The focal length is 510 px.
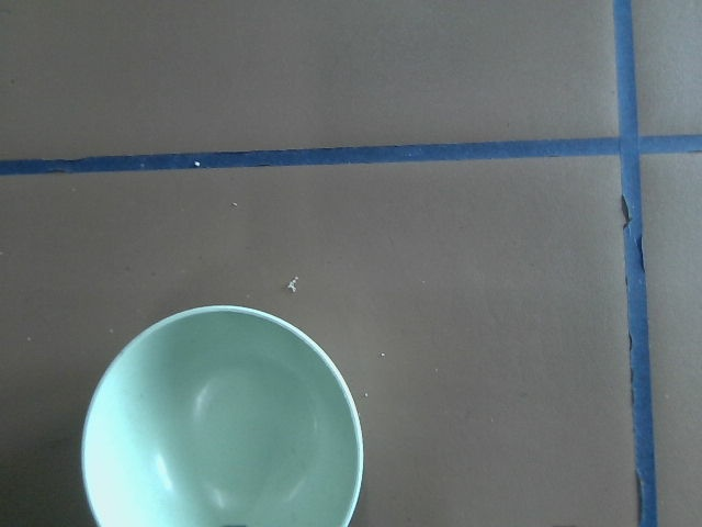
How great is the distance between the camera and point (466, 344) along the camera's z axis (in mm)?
280

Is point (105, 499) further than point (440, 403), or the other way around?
point (440, 403)

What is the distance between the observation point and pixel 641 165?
0.910 ft

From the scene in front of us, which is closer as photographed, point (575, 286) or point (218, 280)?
point (575, 286)

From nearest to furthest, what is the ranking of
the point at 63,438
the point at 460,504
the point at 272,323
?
the point at 272,323 → the point at 460,504 → the point at 63,438

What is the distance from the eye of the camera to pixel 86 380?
0.985ft

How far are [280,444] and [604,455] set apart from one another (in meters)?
0.172

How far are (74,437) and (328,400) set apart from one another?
16.1cm

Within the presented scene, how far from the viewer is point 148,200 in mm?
306

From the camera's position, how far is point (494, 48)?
0.291 metres

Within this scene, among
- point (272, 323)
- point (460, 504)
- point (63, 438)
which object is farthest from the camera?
point (63, 438)

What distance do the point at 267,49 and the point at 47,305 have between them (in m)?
0.204

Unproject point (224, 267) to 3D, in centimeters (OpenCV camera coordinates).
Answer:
(-7.5, 0.3, 29.8)

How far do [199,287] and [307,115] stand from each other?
0.119m

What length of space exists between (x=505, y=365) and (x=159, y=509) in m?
0.193

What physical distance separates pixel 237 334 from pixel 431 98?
0.171 metres

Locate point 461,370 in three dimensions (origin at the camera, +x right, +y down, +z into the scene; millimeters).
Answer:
(60, 60, 279)

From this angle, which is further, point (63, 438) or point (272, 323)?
point (63, 438)

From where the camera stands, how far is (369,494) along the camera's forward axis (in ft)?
0.914

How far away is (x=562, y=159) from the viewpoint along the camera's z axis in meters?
0.282

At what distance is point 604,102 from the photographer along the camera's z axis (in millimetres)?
282

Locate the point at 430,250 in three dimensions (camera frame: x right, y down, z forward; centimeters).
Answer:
(4.4, -0.6, 28.6)

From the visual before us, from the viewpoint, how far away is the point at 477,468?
274 millimetres
